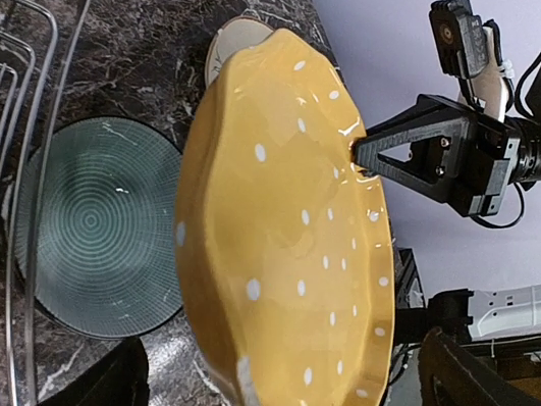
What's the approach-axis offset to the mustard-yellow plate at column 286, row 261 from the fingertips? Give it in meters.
about 0.044 m

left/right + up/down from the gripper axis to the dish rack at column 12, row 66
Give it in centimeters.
left by 18.6 cm and up by 7.7 cm

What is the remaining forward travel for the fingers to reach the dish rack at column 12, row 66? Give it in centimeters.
about 13.6 cm

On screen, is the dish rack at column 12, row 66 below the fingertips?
no

